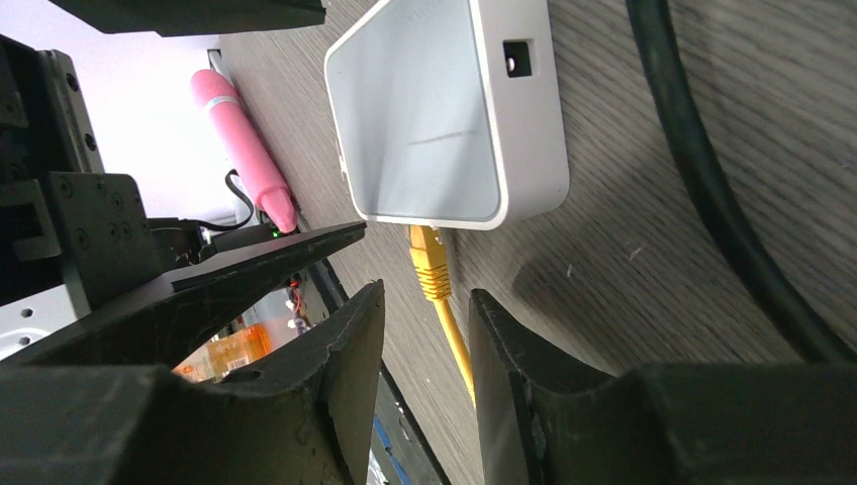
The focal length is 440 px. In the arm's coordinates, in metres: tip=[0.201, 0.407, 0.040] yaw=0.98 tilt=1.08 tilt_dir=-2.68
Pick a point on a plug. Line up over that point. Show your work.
Plug: pixel (430, 263)
Spot straight below the gripper: (481, 275)
Offset right in the picture ≈ -0.013 m
Offset up in the picture ≈ 0.003 m
Picture right, in the arm's axes = (cos(yaw), sin(yaw)) = (cos(0.98), sin(0.98)) = (0.557, 0.830)
Picture up, in the arm's axes = (-sin(yaw), cos(yaw)) = (-0.830, 0.557)
Move = offset right × picture right + offset up × picture up = -0.013 × (0.557, 0.830) + 0.003 × (-0.830, 0.557) = (-0.010, -0.009) m
Goal = tip + move = (0.201, 0.407) + (-0.010, -0.009) = (0.191, 0.398) m
Distance to move = √((-0.010)² + (-0.009)²) = 0.013 m
Lined up before moving (within 0.02 m)? 0.013 < 0.02, so yes
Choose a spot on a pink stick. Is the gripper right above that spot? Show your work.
Pink stick: pixel (243, 141)
Spot straight below the gripper: (481, 275)
Offset right in the picture ≈ -0.319 m
Offset up in the picture ≈ -0.003 m
Picture right, in the arm's axes = (cos(yaw), sin(yaw)) = (cos(0.98), sin(0.98)) = (0.557, 0.830)
Picture up, in the arm's axes = (-sin(yaw), cos(yaw)) = (-0.830, 0.557)
Move = offset right × picture right + offset up × picture up = -0.319 × (0.557, 0.830) + (-0.003) × (-0.830, 0.557) = (-0.175, -0.266) m
Goal = tip + move = (0.201, 0.407) + (-0.175, -0.266) = (0.026, 0.141) m
Distance to move = √((-0.175)² + (-0.266)²) = 0.318 m
Lined up (within 0.02 m)? 0.318 ≥ 0.02, so no
